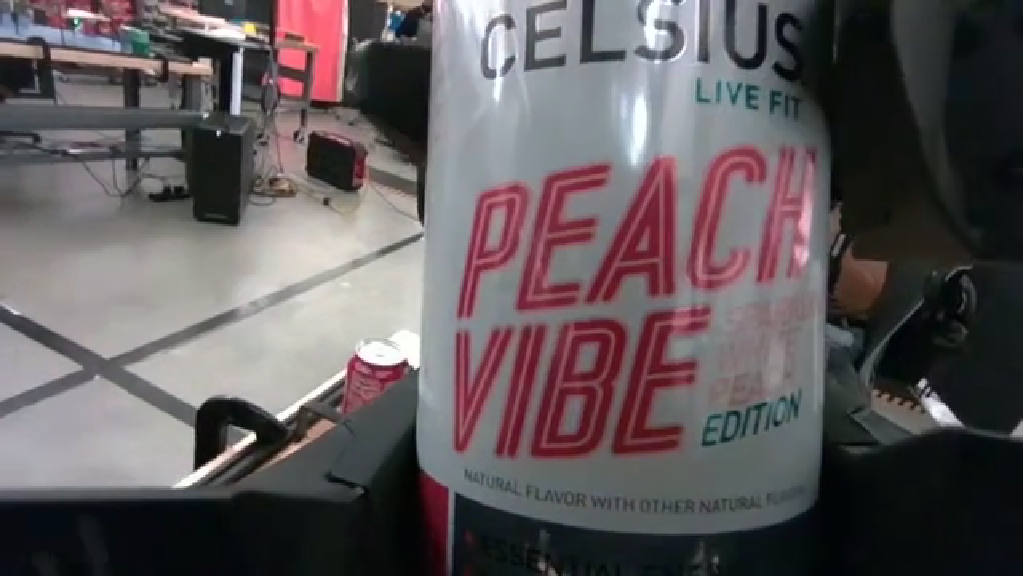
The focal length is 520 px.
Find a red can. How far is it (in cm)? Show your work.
Pixel: (371, 357)
Edge pixels: (343, 389), (398, 345)
Apparent size = √((398 − 343)² + (389 − 345)²) = 70 px
True size ≈ 7.4 cm
Depth = focal length × true size / apparent size = 520 × 7.4 / 70 = 55.0 cm
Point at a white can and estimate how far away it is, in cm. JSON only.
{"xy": [624, 376], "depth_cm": 6.2}
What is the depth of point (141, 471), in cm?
145.3
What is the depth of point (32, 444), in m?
1.45
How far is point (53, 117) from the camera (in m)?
2.71
